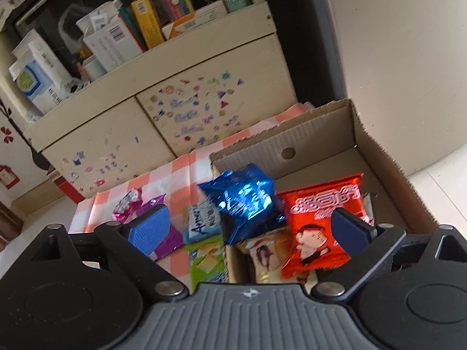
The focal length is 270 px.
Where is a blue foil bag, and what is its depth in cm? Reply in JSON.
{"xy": [245, 201], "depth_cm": 26.2}
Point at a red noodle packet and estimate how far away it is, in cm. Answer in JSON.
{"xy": [319, 221], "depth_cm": 23.7}
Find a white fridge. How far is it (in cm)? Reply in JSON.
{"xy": [423, 42], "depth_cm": 36.6}
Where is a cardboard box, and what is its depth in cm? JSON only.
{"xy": [317, 133], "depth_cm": 33.6}
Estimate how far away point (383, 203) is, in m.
0.28
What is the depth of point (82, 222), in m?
0.47
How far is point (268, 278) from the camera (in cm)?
22.3
